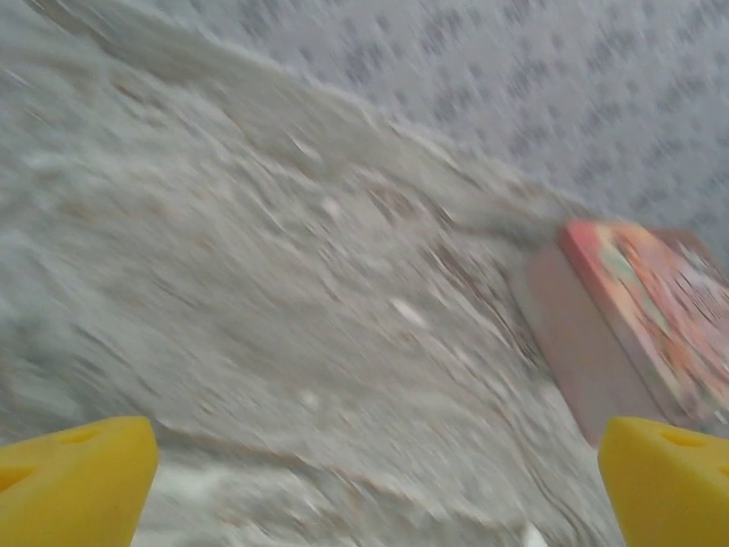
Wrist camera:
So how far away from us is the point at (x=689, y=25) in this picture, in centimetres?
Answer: 46.0 centimeters
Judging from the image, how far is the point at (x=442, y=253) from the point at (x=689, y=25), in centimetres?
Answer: 35.8 centimeters
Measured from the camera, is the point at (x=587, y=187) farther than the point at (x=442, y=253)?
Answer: yes
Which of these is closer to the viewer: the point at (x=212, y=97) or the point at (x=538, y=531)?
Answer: the point at (x=538, y=531)
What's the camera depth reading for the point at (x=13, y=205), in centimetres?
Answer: 26.3 centimeters
